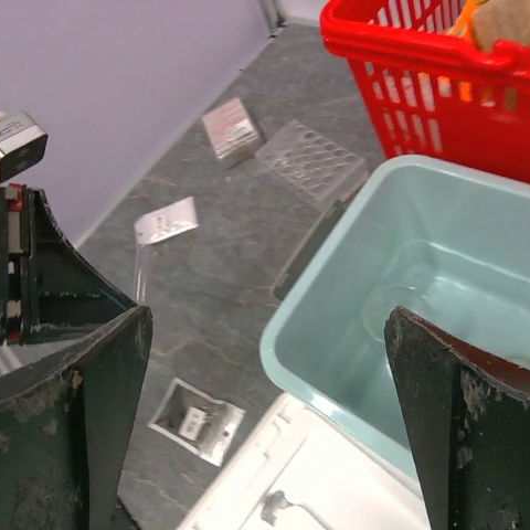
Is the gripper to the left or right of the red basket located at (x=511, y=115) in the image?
left
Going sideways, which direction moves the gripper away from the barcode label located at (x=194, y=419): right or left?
right
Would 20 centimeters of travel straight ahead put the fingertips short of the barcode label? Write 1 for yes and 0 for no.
0
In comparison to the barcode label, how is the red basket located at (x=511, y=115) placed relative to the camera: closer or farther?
closer
